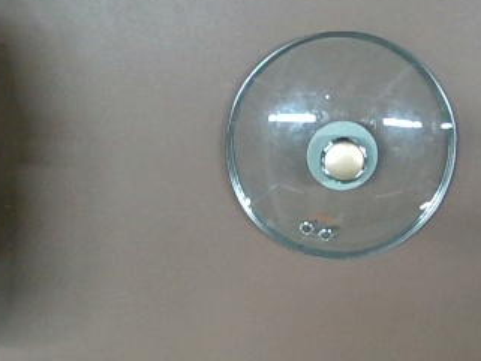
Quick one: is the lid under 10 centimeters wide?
Nope.

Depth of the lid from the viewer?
Looks like 56.0 centimeters.

